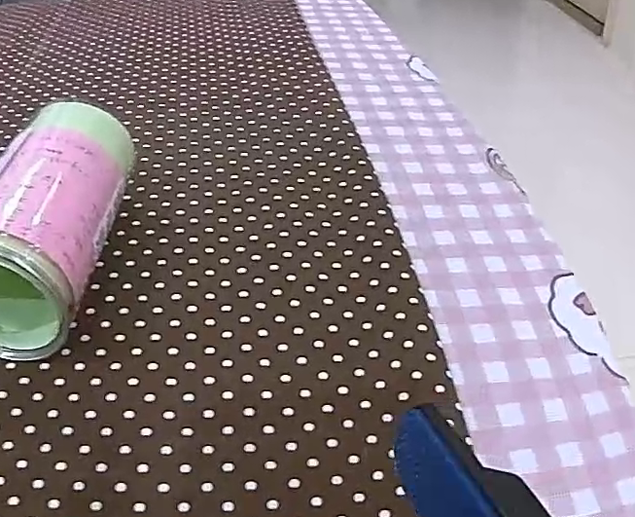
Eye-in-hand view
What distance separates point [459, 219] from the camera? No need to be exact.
Roughly 14in.
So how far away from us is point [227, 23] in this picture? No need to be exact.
Roughly 23in.
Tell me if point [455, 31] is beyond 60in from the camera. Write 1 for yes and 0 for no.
1
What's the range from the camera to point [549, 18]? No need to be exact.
Roughly 124in.
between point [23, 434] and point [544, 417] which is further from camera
Point [544, 417].
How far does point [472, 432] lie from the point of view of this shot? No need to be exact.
Roughly 10in.
